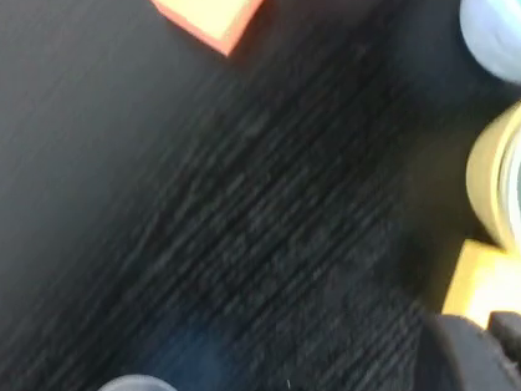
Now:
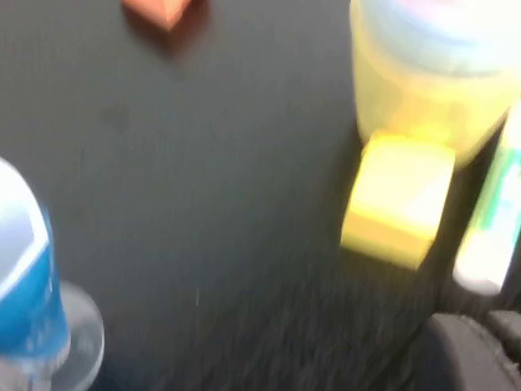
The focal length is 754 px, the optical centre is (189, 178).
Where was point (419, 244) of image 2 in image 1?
out of view
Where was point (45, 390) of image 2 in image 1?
out of view
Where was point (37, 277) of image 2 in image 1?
out of view
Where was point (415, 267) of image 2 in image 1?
out of view
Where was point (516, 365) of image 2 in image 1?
on the gripper
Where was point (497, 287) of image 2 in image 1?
out of view
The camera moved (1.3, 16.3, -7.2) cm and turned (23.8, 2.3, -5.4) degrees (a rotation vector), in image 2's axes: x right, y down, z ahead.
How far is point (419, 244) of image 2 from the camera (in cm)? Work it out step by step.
Match in image 1: out of view, so can't triangulate
Depth ~ 32.6 cm
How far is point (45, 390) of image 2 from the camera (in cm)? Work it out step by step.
Match in image 1: out of view, so can't triangulate
Depth ~ 32.7 cm
